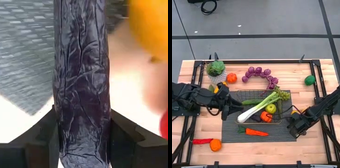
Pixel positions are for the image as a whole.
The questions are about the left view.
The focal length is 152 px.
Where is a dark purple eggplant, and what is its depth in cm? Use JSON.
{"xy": [80, 70], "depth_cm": 7.6}
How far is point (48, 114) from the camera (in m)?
0.09
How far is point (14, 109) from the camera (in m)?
0.16
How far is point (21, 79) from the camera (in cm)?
13.7
